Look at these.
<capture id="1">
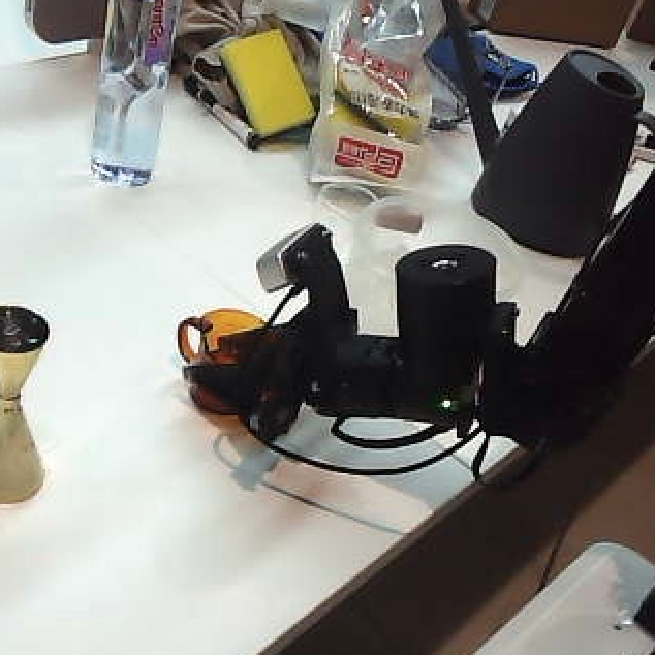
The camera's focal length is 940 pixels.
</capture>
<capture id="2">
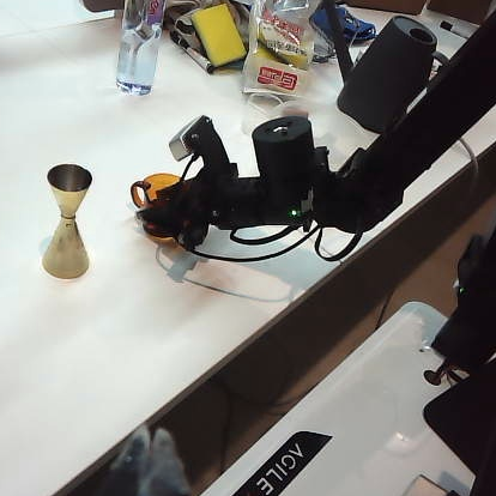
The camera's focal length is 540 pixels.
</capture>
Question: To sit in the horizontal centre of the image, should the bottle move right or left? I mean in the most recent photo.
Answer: right

